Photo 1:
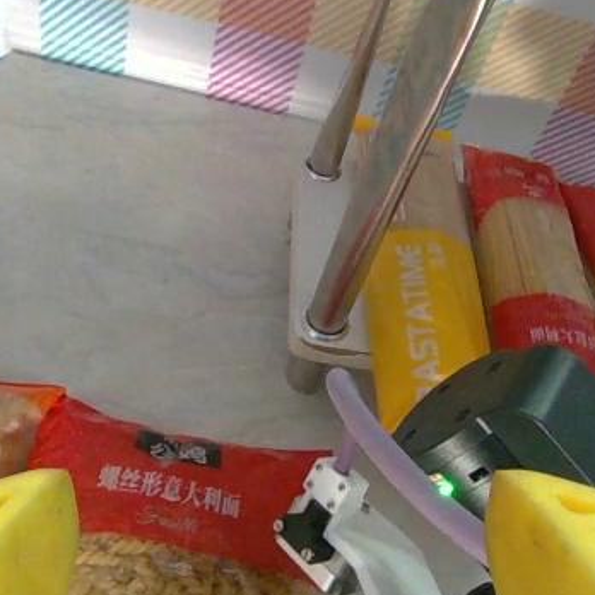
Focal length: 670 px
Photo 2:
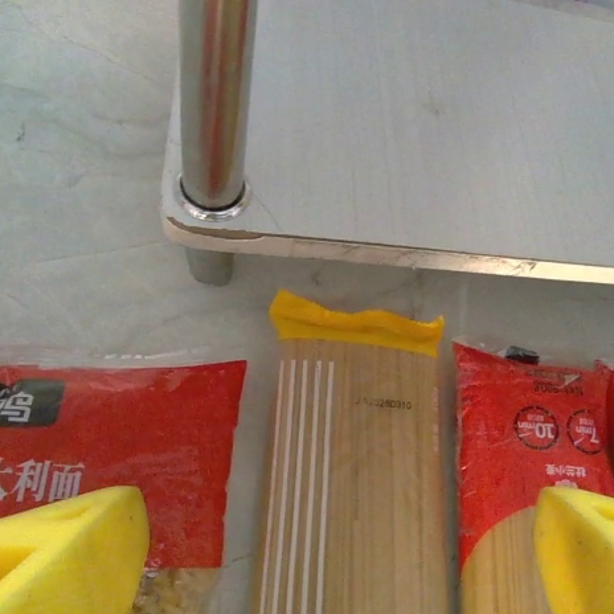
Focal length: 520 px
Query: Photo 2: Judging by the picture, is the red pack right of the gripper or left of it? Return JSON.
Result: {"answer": "right"}
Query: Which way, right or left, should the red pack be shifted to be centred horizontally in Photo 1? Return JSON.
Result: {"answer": "right"}
